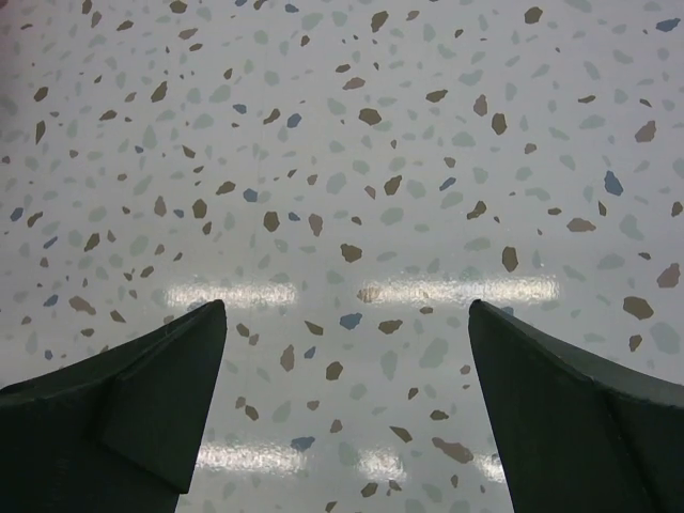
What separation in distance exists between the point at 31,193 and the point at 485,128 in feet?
1.455

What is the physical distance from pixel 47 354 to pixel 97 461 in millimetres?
382

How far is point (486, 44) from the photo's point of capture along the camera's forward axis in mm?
377

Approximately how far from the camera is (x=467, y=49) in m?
0.379

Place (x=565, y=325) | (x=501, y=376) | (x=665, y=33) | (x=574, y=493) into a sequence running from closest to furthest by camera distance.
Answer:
(x=574, y=493)
(x=501, y=376)
(x=565, y=325)
(x=665, y=33)

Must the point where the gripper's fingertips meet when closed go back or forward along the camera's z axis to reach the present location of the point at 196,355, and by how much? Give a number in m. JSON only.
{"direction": "back", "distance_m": 0.029}

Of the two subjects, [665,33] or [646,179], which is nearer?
[646,179]

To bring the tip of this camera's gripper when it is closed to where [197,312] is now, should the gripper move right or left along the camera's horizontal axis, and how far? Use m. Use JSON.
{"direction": "left", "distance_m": 0.046}

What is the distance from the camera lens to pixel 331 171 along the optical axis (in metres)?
0.373

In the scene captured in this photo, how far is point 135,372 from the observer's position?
87 millimetres

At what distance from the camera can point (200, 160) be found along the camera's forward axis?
39.6 centimetres

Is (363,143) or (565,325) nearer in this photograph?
(565,325)

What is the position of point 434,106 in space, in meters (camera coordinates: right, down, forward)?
(0.074, -0.139, 0.372)

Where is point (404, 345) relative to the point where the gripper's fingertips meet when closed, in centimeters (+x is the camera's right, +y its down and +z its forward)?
(4.4, 4.7, 18.2)

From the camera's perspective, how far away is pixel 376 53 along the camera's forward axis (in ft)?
1.287

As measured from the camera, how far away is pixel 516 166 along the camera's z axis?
0.349 metres

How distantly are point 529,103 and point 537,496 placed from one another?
0.343 metres

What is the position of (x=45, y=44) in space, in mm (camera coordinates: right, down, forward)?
(-337, -241, 459)

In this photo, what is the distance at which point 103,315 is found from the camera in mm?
376

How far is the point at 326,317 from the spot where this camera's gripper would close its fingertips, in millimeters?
198

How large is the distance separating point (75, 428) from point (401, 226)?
303 millimetres

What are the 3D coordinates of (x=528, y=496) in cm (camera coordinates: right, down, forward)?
(4.3, 5.7, 10.1)

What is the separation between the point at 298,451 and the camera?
32.6 cm

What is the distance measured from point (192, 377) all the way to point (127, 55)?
1.475 ft

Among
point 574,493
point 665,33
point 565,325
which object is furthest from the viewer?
point 665,33

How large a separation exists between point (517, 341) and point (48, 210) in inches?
18.18
